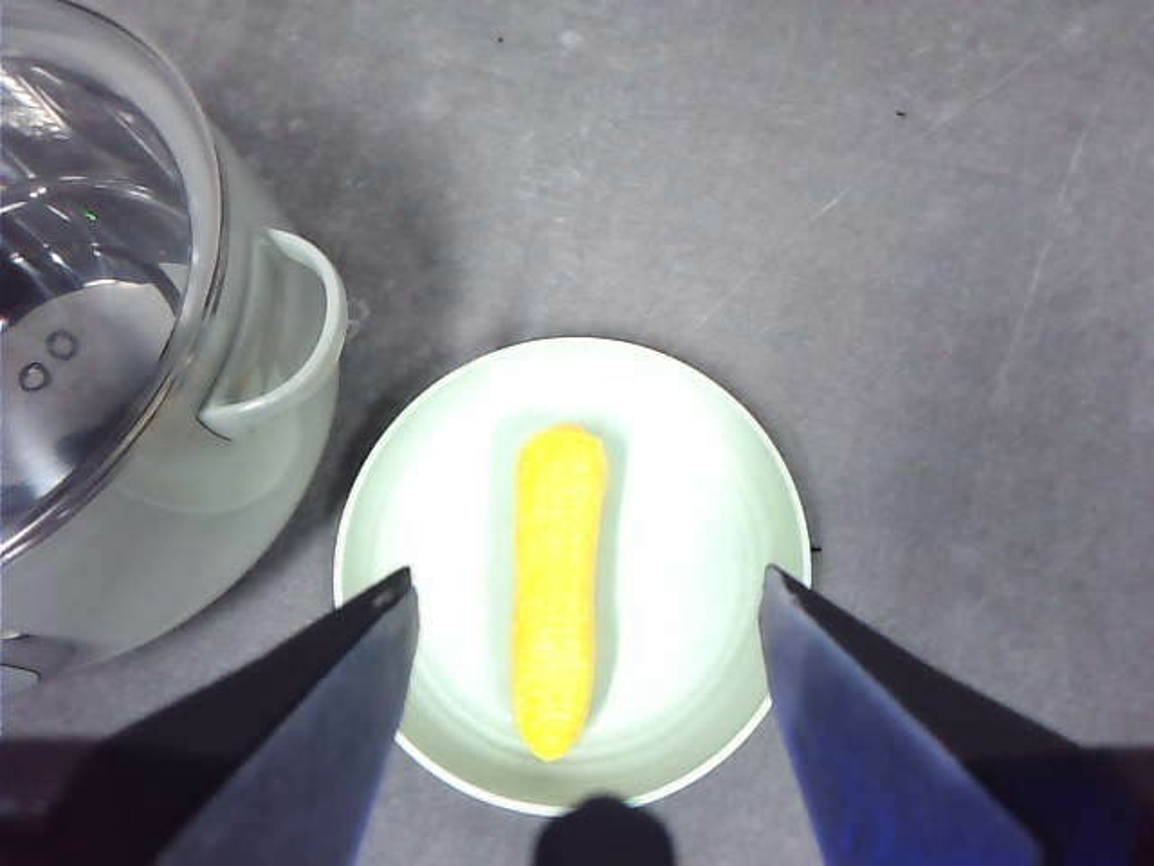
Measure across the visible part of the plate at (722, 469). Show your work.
Actual size ≈ 19.9 cm
Opposite edges: (481, 357), (676, 789)
Size in the image = √((676 − 481)² + (789 − 357)²) = 474 px
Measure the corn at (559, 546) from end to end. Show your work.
Actual size ≈ 13.4 cm
Opposite edges: (554, 760), (562, 425)
Size in the image = √((562 − 554)² + (760 − 425)²) = 335 px
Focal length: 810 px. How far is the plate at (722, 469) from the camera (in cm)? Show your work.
Depth = focal length × actual size / size in the image = 810 × 19.9 / 474 = 34.0 cm
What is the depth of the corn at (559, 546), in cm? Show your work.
Depth = focal length × actual size / size in the image = 810 × 13.4 / 335 = 32.4 cm
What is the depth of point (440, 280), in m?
0.41
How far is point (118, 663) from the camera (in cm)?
35.6
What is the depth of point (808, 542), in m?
0.37
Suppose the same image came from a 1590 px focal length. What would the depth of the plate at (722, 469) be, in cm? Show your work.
Depth = focal length × actual size / size in the image = 1590 × 19.9 / 474 = 66.8 cm
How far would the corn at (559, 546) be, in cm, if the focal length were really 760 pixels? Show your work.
Depth = focal length × actual size / size in the image = 760 × 13.4 / 335 = 30.4 cm
